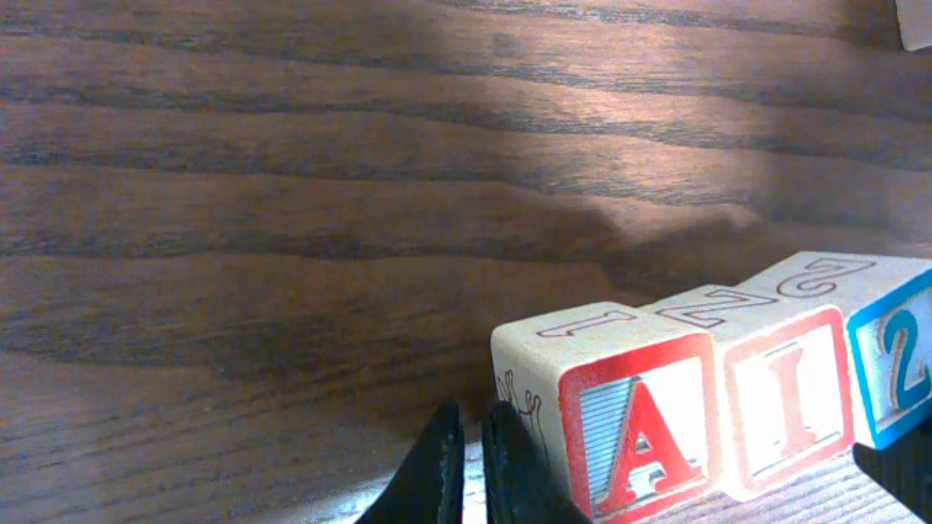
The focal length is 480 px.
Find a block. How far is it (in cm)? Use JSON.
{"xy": [603, 366], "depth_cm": 7.3}
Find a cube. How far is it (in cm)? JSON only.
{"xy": [781, 361], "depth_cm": 8.3}
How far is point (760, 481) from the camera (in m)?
0.08
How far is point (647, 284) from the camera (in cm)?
10.9
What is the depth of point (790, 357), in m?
0.08
